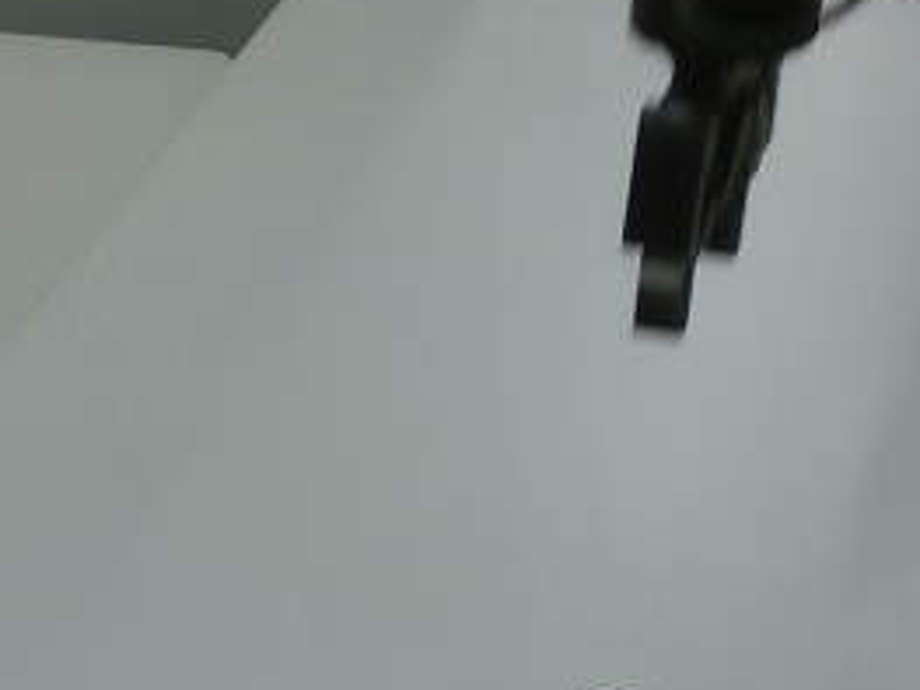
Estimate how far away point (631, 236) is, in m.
0.845
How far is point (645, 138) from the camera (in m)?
0.828
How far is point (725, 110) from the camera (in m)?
0.854
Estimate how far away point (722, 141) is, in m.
0.862
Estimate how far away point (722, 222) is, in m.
0.950
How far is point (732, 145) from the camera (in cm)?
85.8
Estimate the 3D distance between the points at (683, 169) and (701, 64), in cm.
4.5
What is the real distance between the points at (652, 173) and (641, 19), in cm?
6.7
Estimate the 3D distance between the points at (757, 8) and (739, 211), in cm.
13.8
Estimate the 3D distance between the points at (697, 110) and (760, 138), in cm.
8.1
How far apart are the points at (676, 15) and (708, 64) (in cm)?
2.3
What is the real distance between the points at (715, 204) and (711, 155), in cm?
2.0
